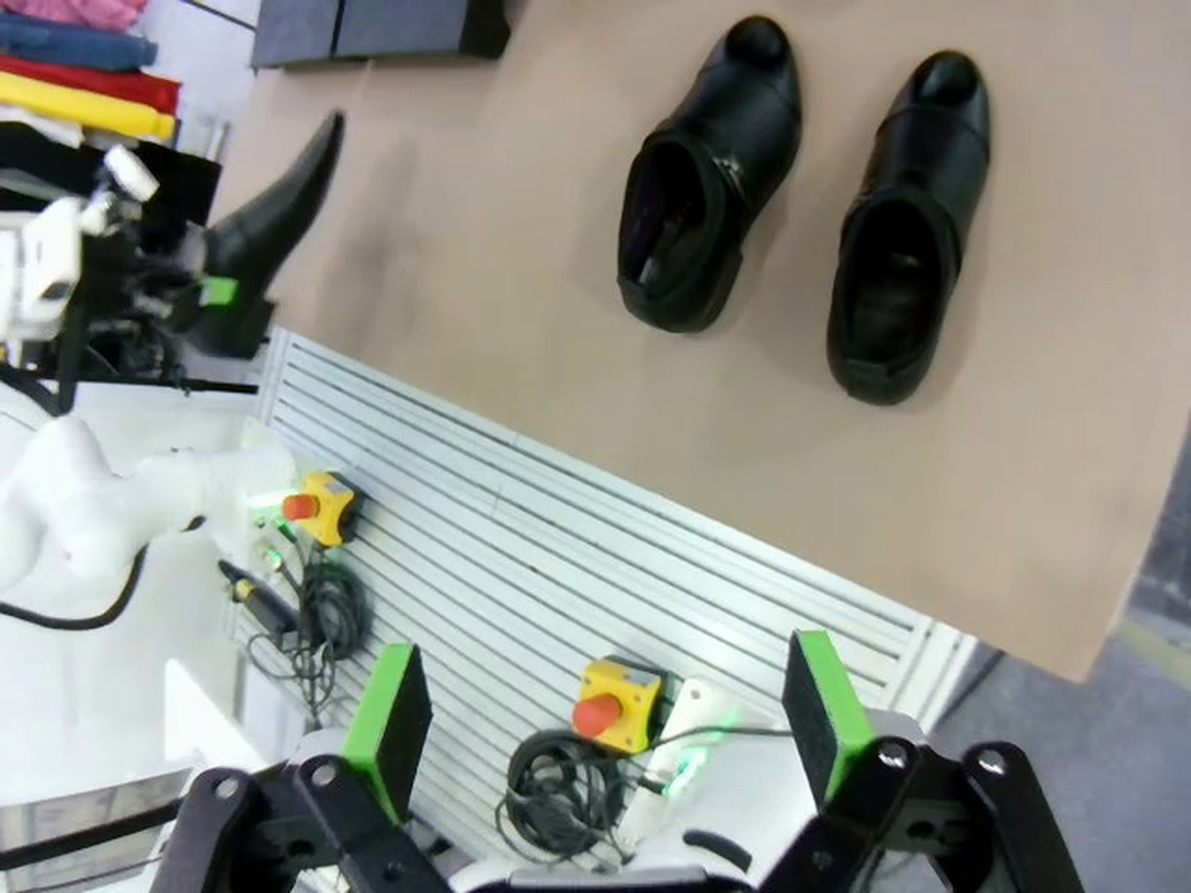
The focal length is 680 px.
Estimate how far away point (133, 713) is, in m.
1.536
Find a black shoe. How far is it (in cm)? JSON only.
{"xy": [713, 162], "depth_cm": 41.6}
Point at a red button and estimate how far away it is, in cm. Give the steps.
Position in the image: (598, 715)
Opposite edges: (573, 726), (618, 703)
Span in pixels = √((618 − 573)² + (726 − 703)²) = 51 px
True span ≈ 4.9 cm
Depth = focal length × true span / span in pixels = 680 × 4.9 / 51 = 65.3 cm
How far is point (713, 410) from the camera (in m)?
0.517
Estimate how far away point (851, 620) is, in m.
0.589
